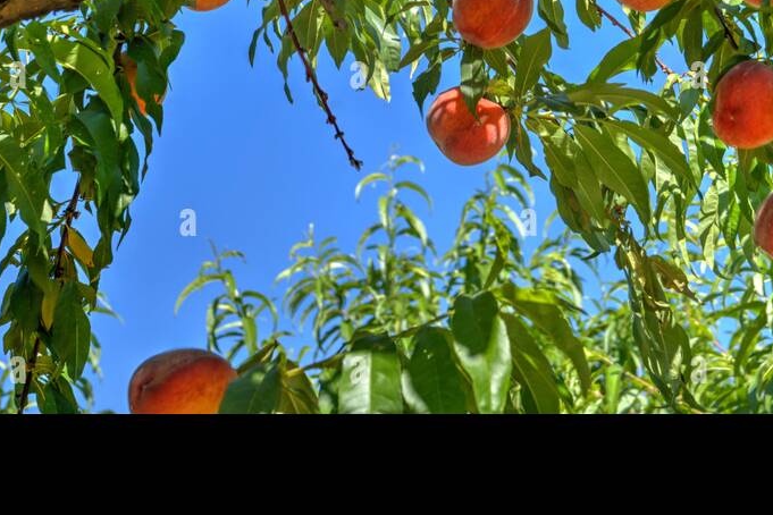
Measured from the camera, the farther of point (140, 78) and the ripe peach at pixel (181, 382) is point (140, 78).
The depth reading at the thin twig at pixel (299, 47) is one hundred sixty-six centimetres.
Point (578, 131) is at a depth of one hundred fifty-six centimetres.
